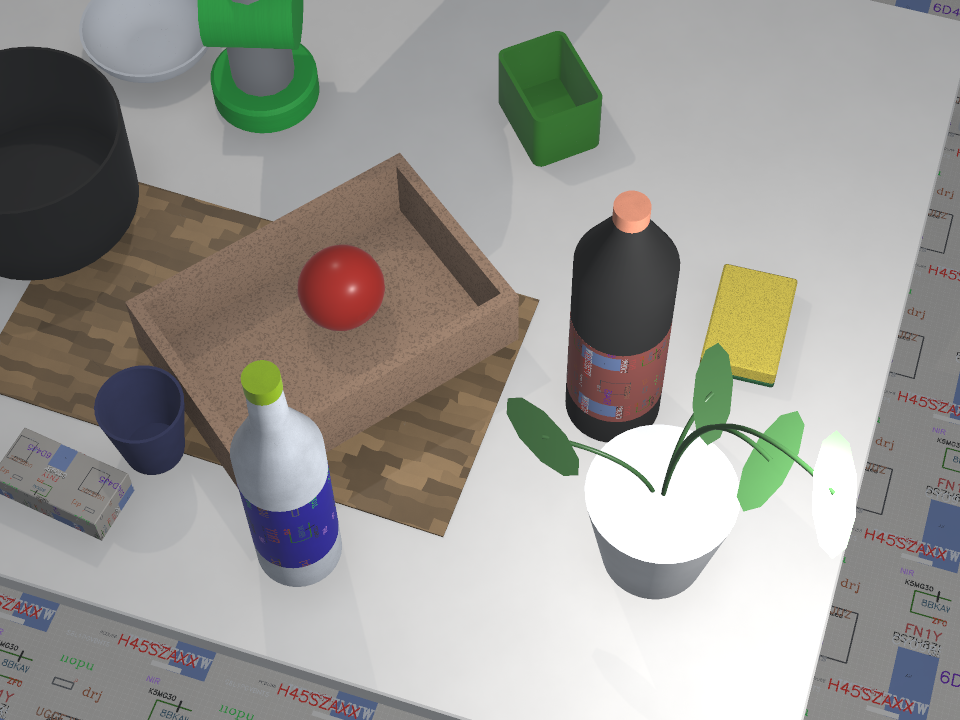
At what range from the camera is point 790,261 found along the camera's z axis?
177.9cm

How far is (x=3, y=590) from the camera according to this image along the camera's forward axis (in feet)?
8.59

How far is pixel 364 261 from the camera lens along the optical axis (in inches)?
66.50

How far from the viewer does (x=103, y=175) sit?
5.605ft

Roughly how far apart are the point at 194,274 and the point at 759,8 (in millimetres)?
685

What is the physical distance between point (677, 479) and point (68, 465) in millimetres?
544

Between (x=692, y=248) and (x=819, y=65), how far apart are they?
0.27 m

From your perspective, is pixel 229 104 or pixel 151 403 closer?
pixel 151 403

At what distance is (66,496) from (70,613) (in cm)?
103.3

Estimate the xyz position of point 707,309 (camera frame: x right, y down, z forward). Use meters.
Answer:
(0.218, -0.048, 1.751)

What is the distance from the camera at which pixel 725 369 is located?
1.46 metres

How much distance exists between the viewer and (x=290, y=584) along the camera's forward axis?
1604mm

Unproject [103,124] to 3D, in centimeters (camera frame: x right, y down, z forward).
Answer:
(-37.9, -23.7, 183.9)

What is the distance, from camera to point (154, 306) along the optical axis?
5.521 ft

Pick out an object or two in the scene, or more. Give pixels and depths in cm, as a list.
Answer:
- bottle (620, 320): 149.7 cm
- cup (143, 416): 167.7 cm

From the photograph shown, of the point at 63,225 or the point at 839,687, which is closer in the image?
the point at 63,225

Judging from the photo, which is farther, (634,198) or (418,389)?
(418,389)

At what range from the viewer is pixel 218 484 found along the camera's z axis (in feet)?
5.45
